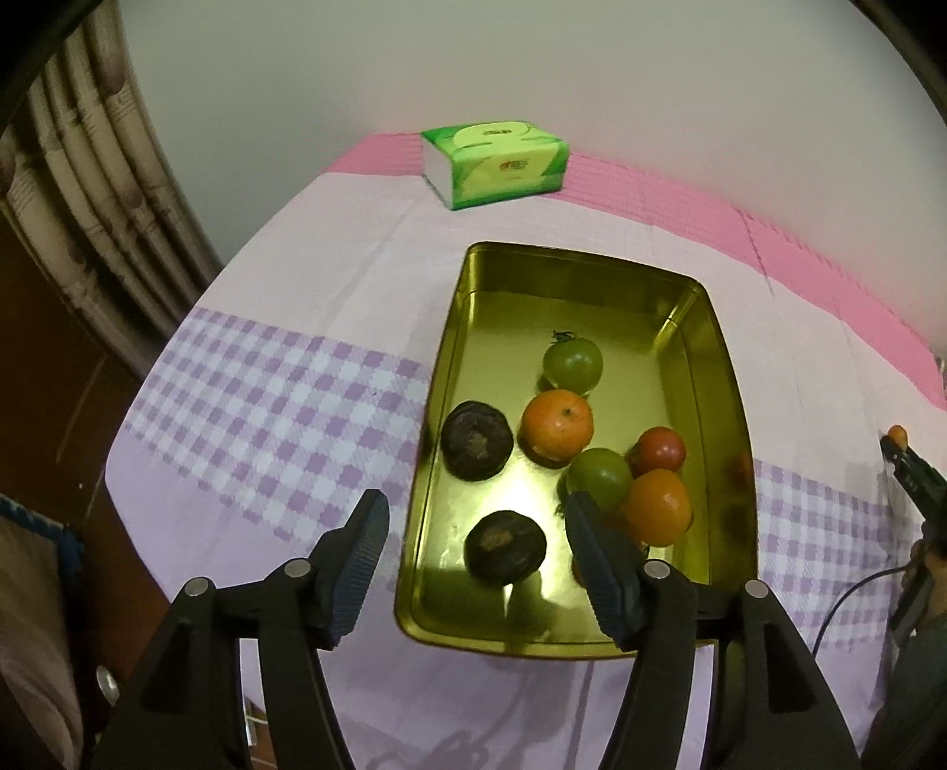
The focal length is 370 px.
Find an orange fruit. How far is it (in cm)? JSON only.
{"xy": [659, 514], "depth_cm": 15.1}
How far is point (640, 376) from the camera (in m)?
0.236
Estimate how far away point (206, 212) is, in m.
0.670
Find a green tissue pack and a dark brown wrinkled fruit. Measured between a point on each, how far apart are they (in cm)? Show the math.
Green tissue pack: at (474, 164), depth ≈ 28.7 cm
Dark brown wrinkled fruit: at (474, 434), depth ≈ 18.9 cm
Gap in the image plane ≈ 23.6 cm
Depth gap = 28.7 − 18.9 = 9.8 cm
Distance = √(gap in the image plane² + depth gap²) = √(23.6² + 9.8²) = 25.6 cm
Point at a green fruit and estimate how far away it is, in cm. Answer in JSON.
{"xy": [599, 471], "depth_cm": 17.2}
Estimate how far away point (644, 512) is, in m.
0.155
